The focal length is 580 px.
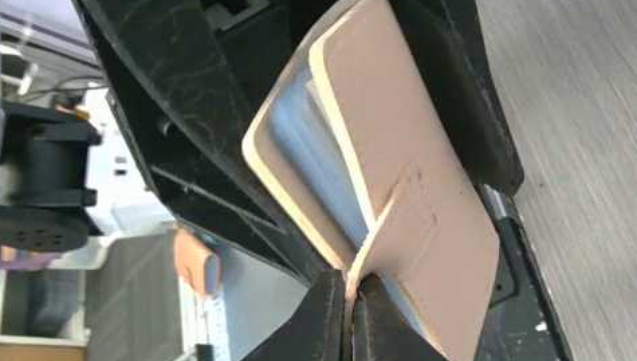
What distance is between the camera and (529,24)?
1.759 ft

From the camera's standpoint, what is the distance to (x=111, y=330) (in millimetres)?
3223

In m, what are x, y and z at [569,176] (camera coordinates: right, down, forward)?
(0.208, -0.003, 0.467)

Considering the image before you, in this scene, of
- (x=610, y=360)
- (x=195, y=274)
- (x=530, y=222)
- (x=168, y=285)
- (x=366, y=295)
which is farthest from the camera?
(x=168, y=285)

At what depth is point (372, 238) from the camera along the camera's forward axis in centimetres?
13.5

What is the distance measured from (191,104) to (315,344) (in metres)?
0.070

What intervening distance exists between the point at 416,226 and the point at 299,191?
0.113 ft

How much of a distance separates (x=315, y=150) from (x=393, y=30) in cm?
4.3

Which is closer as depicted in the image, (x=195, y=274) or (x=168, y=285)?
(x=195, y=274)

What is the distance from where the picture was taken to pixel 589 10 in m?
0.490

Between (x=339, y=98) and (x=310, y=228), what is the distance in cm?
3.2

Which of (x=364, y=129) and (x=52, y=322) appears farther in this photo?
(x=52, y=322)

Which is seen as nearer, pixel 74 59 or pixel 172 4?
pixel 172 4

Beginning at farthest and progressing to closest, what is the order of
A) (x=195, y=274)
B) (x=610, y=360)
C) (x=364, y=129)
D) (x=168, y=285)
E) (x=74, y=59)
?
(x=168, y=285)
(x=195, y=274)
(x=74, y=59)
(x=610, y=360)
(x=364, y=129)

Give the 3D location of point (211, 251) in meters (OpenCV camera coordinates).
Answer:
(-0.153, 0.103, 0.846)

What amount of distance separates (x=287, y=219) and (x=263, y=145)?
0.028 meters

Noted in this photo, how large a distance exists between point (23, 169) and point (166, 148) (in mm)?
287

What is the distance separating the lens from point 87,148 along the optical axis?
0.434 m

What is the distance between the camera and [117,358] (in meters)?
3.090

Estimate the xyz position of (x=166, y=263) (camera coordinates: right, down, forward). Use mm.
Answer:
(-734, 410, 2876)

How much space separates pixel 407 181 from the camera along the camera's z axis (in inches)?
6.04

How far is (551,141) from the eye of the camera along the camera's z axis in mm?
487

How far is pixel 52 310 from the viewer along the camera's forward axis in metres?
3.563
